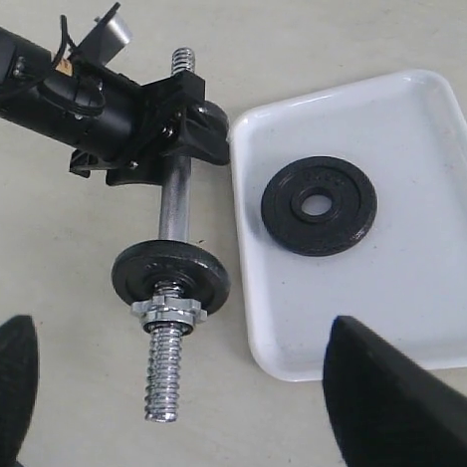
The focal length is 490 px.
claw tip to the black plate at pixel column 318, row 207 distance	322 mm
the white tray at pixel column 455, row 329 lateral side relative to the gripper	right
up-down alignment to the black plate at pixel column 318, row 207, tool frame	down 65 mm
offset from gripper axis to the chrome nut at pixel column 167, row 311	left 7 mm, then down 78 mm
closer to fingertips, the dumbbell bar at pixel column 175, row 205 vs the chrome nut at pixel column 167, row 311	the chrome nut
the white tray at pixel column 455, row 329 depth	344 mm
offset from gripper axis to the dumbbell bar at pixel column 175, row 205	left 3 mm, then down 38 mm
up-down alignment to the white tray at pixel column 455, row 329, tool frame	down 119 mm
